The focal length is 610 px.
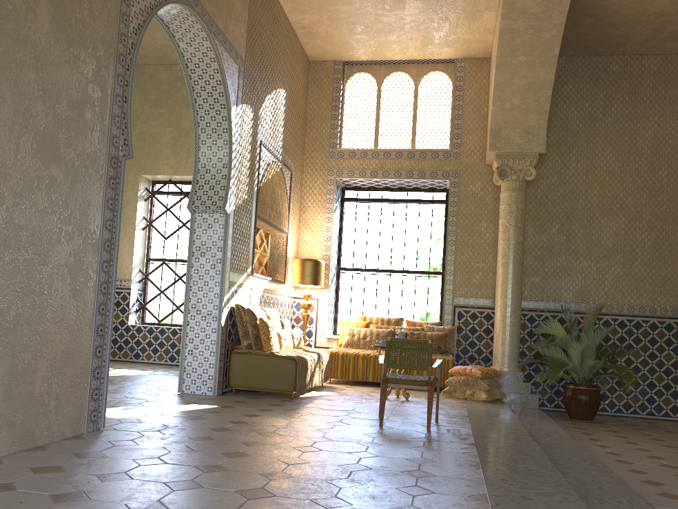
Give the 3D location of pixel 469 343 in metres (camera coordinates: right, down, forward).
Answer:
(3.09, 2.12, 14.37)

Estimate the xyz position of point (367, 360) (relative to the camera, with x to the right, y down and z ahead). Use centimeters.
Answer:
(63, 234, 1341)

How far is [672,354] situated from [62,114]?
13143 mm

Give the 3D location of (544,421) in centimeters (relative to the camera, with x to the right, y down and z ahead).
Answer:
(373, 302, 1094)

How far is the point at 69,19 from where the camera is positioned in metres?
6.13

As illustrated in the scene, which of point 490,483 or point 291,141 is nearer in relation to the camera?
point 490,483

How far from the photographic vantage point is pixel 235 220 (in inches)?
428

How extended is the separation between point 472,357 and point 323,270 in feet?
13.4

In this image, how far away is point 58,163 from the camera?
5.98m

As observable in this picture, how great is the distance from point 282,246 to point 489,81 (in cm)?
639

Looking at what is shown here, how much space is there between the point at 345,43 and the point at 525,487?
11892 mm

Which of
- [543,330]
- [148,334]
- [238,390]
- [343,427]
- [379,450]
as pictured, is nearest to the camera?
[379,450]

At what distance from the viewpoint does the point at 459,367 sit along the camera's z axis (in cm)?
1225

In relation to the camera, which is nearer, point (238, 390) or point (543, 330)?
point (238, 390)

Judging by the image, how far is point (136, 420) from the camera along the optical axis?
747cm

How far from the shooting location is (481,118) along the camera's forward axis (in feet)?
49.1

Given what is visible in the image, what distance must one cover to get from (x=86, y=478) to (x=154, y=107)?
13.4 meters

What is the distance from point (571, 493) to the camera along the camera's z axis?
5.25m

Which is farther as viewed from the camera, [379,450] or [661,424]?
[661,424]

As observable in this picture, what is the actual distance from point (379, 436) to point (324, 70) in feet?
35.8

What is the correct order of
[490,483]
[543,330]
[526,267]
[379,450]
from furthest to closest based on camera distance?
1. [526,267]
2. [543,330]
3. [379,450]
4. [490,483]

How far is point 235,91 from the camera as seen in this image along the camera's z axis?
1073 centimetres

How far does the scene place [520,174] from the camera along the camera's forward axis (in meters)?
13.7
